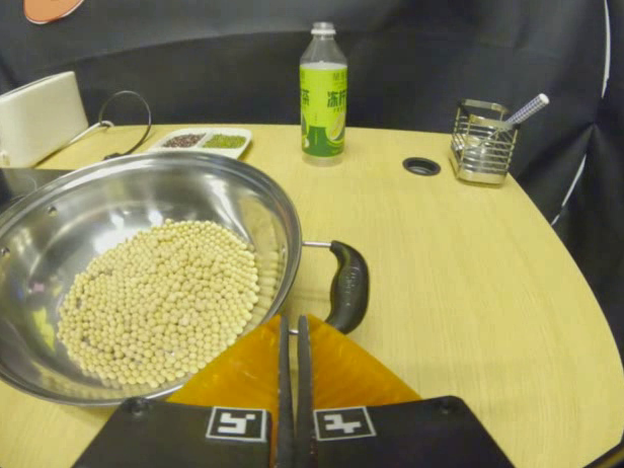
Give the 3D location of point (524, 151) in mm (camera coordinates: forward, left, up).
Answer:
(656, -531, 208)

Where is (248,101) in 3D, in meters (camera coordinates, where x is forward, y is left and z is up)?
(0.654, 0.138, 0.329)

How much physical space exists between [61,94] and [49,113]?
0.061 meters

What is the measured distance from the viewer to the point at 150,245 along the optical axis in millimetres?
274

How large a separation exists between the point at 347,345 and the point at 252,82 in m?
0.667

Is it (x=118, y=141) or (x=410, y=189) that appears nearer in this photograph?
(x=410, y=189)

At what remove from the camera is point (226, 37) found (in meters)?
0.555

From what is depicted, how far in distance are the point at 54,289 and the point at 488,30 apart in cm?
85.5

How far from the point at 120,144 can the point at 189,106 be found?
0.745 ft

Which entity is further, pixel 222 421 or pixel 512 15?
pixel 512 15

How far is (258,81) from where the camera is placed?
0.621 metres

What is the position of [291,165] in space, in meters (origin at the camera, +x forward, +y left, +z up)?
(0.449, 0.029, 0.109)

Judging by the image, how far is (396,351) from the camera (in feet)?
0.710

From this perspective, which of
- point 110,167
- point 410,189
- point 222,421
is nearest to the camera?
point 222,421

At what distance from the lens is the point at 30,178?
0.323 metres

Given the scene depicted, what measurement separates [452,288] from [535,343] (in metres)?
0.098

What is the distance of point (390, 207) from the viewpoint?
1.188 feet

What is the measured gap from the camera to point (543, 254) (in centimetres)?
28.5

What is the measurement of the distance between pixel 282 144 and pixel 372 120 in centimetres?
26.8

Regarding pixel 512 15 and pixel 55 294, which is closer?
pixel 55 294

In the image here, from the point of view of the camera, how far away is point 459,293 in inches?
10.11

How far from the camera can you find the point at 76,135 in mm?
515

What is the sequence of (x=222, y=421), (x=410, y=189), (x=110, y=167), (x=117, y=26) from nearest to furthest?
1. (x=222, y=421)
2. (x=110, y=167)
3. (x=410, y=189)
4. (x=117, y=26)
